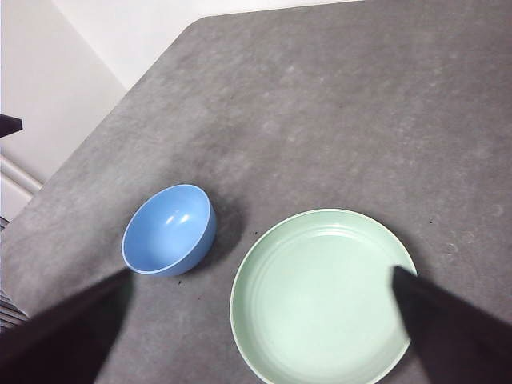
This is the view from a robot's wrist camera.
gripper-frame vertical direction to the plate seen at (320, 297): Down.
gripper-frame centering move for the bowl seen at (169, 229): Left: 13.7 cm, then down: 17.3 cm.
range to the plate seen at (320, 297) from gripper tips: 28.5 cm.
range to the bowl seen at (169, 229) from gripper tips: 43.1 cm.
